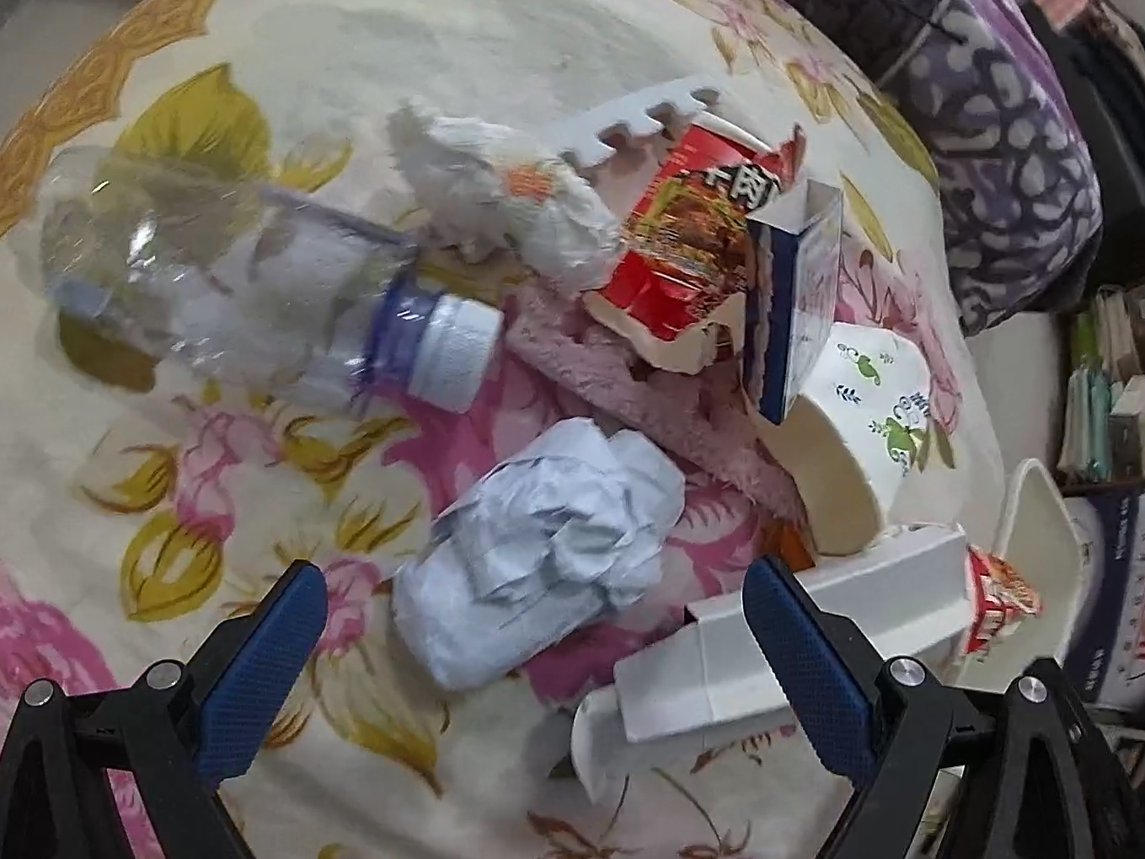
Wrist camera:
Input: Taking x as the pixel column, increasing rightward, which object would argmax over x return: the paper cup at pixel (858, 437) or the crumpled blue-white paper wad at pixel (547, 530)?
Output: the paper cup
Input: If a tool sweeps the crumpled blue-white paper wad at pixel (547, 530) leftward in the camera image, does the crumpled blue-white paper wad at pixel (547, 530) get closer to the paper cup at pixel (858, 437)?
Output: no
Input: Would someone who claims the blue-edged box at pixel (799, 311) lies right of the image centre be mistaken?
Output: no
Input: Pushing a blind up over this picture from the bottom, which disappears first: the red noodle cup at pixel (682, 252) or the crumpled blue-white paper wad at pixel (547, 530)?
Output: the crumpled blue-white paper wad
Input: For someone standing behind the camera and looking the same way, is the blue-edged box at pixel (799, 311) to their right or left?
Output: right
